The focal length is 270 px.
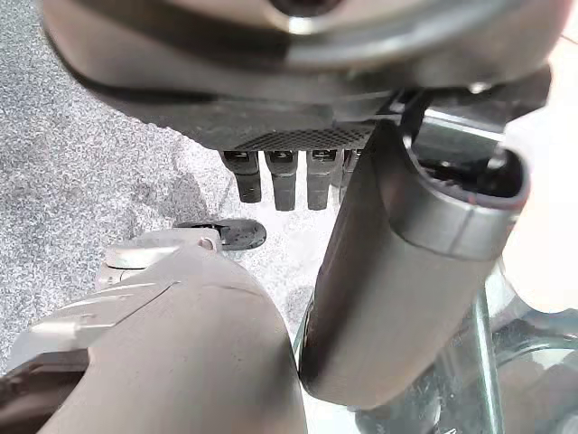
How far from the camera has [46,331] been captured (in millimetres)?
72

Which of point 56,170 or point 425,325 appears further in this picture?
point 56,170

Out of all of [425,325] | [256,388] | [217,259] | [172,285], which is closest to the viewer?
[425,325]

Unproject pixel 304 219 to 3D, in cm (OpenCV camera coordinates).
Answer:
(0.5, -2.2, 65.6)

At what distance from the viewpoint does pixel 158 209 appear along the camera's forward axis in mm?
567

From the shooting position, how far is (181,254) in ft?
0.540

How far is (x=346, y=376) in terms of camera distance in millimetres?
84

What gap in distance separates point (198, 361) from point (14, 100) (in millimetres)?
687

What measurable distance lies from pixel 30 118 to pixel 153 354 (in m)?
0.659

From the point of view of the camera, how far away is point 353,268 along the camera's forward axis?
0.210 feet

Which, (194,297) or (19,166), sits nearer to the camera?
(194,297)

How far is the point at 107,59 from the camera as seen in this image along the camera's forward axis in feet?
0.154

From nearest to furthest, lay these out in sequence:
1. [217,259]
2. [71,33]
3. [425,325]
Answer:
[71,33]
[425,325]
[217,259]

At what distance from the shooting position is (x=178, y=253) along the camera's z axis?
0.556 ft

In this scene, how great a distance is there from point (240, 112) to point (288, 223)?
0.585 metres

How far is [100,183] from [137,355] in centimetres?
59.1

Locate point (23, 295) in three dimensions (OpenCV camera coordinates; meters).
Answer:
(-0.499, 0.119, 0.489)

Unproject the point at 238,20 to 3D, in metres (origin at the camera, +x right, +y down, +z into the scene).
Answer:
(-0.010, -0.031, 0.042)

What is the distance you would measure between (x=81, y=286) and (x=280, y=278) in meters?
0.381

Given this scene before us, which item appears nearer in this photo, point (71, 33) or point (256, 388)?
point (71, 33)

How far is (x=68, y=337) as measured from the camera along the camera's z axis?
6.8 cm

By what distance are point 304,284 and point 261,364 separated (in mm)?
567

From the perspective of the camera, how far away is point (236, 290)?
0.390 feet
